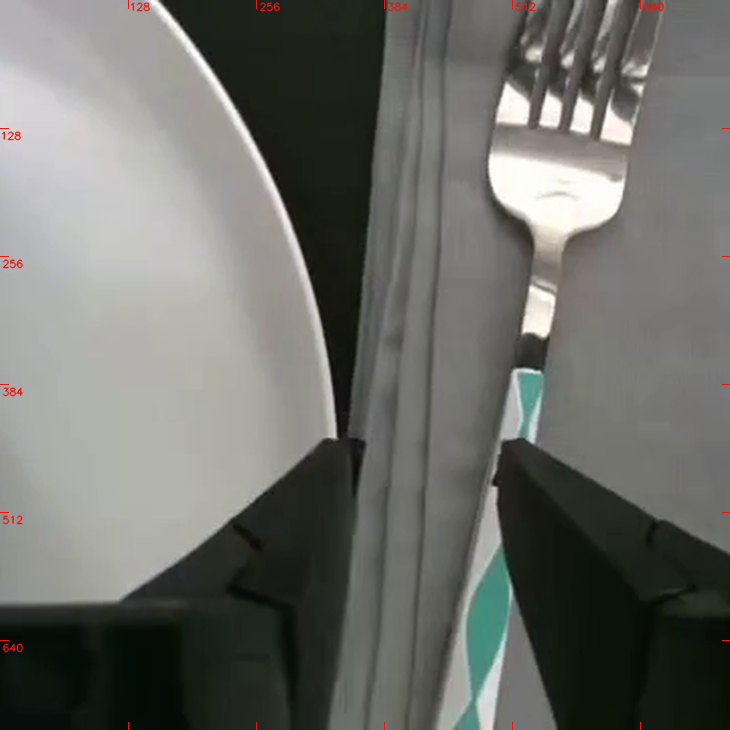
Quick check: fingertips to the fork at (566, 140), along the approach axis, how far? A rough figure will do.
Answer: 5 centimeters.
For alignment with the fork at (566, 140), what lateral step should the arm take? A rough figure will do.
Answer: Right: 3 centimeters.
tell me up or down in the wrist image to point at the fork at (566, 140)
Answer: Up.
